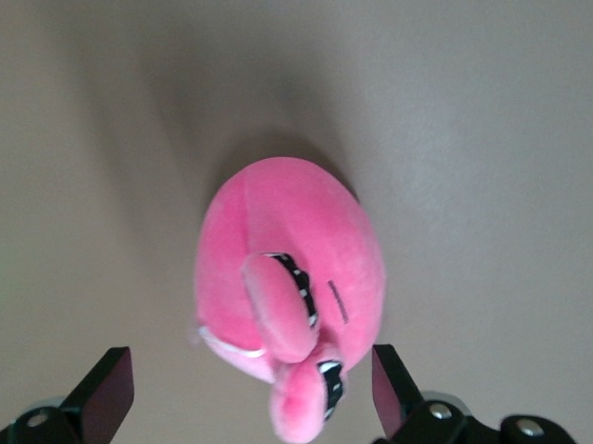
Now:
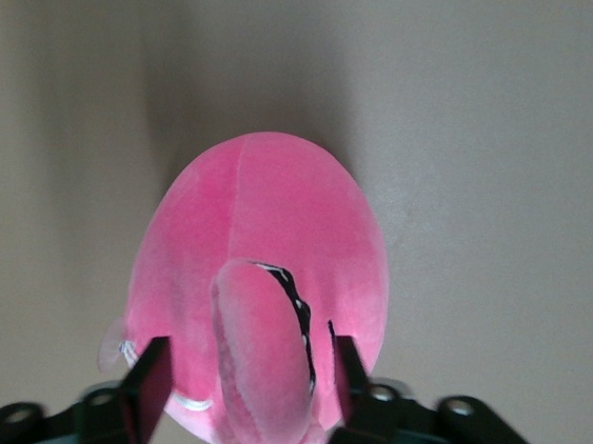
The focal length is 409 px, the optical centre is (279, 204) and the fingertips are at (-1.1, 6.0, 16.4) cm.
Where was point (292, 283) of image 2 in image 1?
[291, 261]
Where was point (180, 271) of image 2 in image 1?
[224, 271]
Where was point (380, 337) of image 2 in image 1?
[376, 285]
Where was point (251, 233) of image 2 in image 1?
[262, 235]
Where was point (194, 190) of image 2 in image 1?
[220, 216]
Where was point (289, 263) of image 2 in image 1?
[290, 248]
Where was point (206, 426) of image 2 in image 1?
[264, 365]
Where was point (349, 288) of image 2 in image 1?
[338, 256]
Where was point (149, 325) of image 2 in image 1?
[213, 312]
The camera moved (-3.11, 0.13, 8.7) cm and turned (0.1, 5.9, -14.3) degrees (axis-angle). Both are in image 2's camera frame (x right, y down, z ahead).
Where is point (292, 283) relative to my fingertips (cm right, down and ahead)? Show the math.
In image 1: (291, 261)
Lens distortion: small
With the camera's turn undone = (291, 261) rotated by (-0.1, -5.9, 14.3) degrees = (235, 258)
Shift in x = 235 - 292 = -57 px
Pixels from centre = 235 - 279 = -44 px
Depth = (focal length × move right - pixels from centre × move ahead) / shift = (409 × (-3.11) - (-44) × 8.7) / (-57) = (-1271.99 - (-382.8)) / (-57) = -889.19 / (-57) = 15.6 cm
Right of the camera = (x - centre x) × depth / focal length = (292 - 279) × 15.6 / 409 = 0.5 cm
Down from the camera = (y - centre y) × depth / focal length = (283 - 204) × 15.6 / 409 = 3.0 cm
Offset = (right, down, depth) - fingertips = (0.5, 3.0, 15.6) - (-1.1, 6.0, 16.4) = (1.6, -3.0, -0.8) cm
Between the fingers? no
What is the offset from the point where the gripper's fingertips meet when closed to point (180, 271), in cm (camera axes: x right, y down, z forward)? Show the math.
In image 1: (224, 271)
Lens distortion: small, but the parallax is too slight for a reliable depth
Depth ≈ 18.8 cm
Right of the camera = (x - centre x) × depth / focal length = (180 - 279) × 18.8 / 409 = -4.6 cm
Down from the camera = (y - centre y) × depth / focal length = (271 - 204) × 18.8 / 409 = 3.1 cm
Offset = (right, down, depth) - fingertips = (-4.6, 3.1, 18.8) - (-1.1, 6.0, 16.4) = (-3.5, -2.9, 2.4) cm
Between the fingers? no
